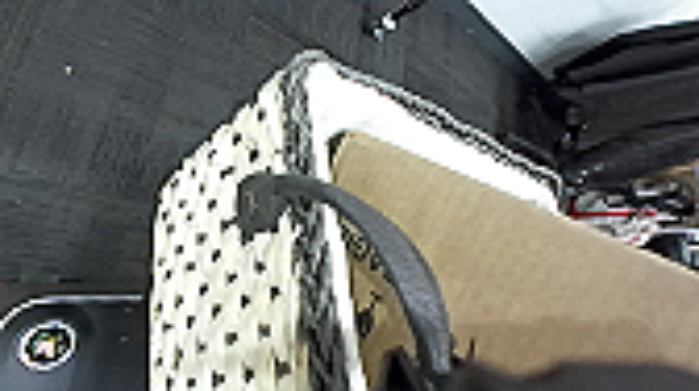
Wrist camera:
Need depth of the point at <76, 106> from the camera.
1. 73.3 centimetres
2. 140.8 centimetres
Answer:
1. 73.3 centimetres
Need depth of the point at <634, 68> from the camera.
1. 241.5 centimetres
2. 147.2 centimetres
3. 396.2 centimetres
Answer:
2. 147.2 centimetres
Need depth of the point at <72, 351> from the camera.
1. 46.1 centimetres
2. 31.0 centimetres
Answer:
1. 46.1 centimetres
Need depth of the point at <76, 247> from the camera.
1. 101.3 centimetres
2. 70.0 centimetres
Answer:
2. 70.0 centimetres
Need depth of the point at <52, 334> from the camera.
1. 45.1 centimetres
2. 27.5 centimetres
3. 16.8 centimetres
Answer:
1. 45.1 centimetres
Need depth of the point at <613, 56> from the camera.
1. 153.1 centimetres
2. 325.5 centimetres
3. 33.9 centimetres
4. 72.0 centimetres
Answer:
1. 153.1 centimetres
